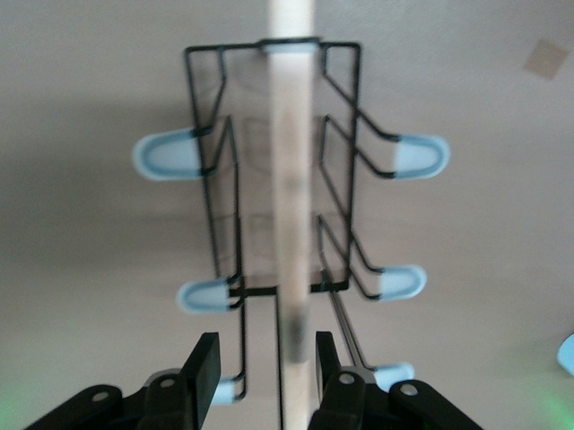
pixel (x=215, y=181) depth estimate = 30 cm
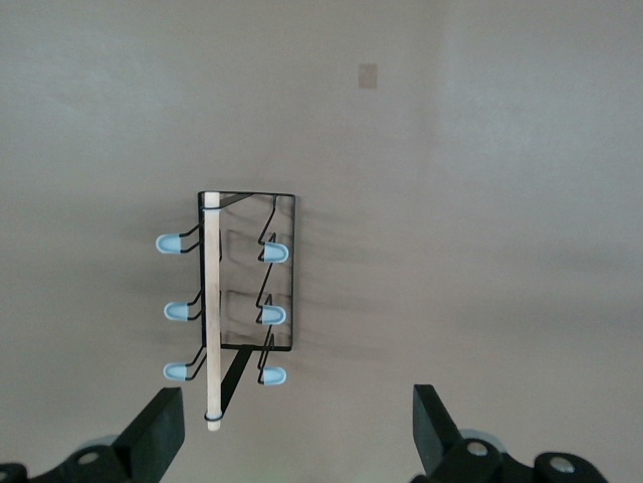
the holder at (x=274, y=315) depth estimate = 41 cm
